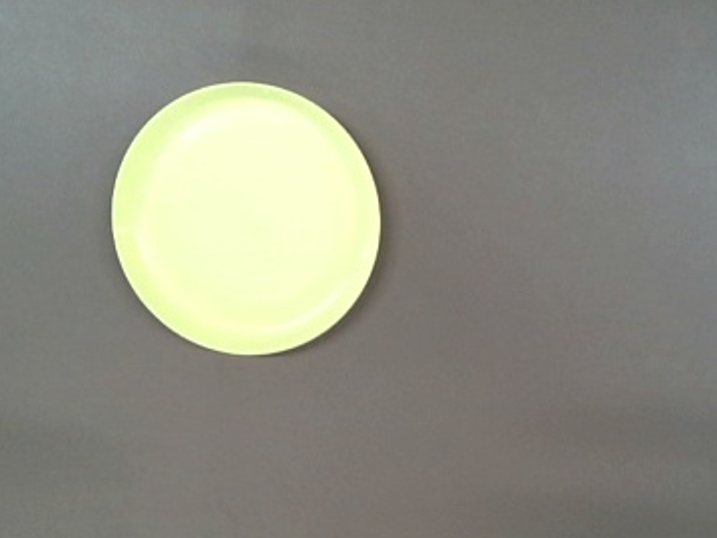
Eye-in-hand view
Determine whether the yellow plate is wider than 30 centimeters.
No

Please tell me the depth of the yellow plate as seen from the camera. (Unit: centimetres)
53.9 centimeters

